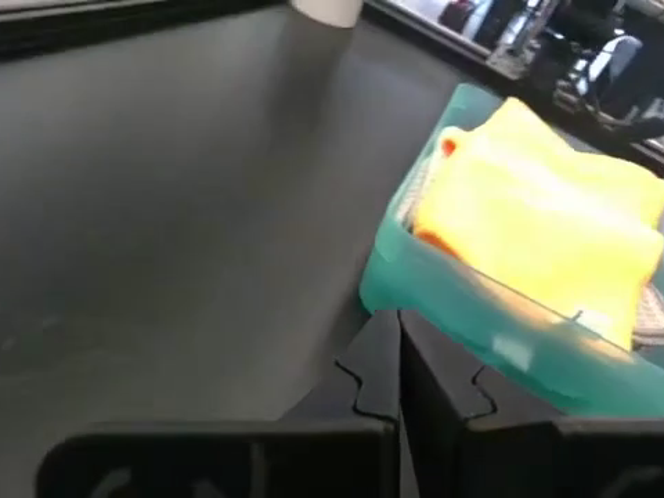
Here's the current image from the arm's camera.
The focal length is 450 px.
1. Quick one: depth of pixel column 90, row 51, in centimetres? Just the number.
37
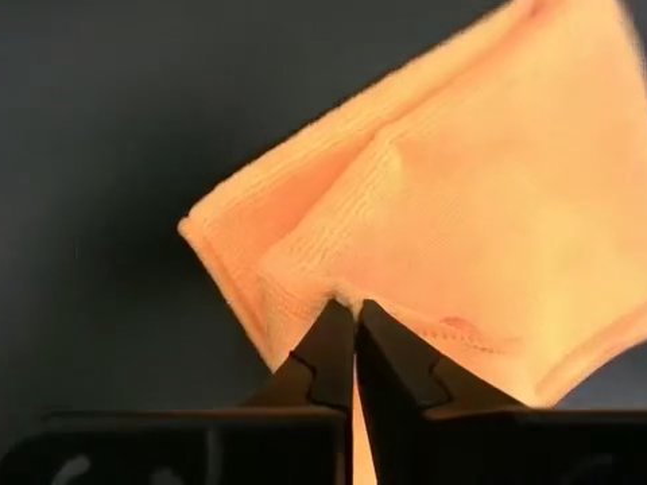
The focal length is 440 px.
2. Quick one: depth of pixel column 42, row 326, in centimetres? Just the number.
14
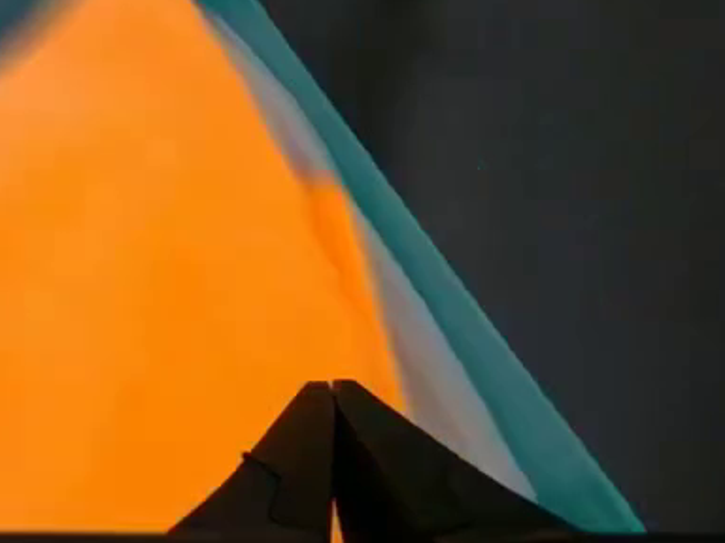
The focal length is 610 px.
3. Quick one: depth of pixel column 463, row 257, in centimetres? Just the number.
22
